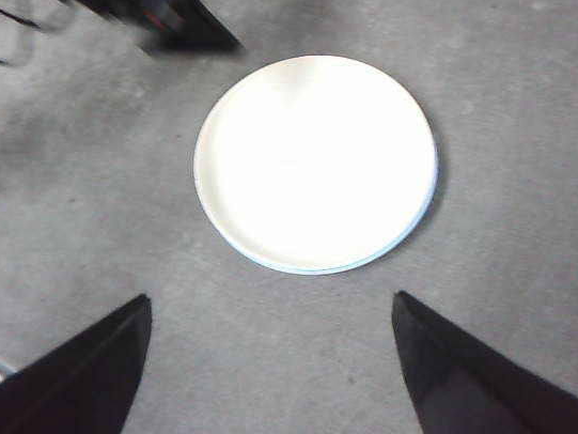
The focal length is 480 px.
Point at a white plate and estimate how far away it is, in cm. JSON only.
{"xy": [316, 157], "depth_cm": 44.2}
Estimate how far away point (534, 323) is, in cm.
34.6
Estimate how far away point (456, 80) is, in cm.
45.4
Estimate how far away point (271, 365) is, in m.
0.370
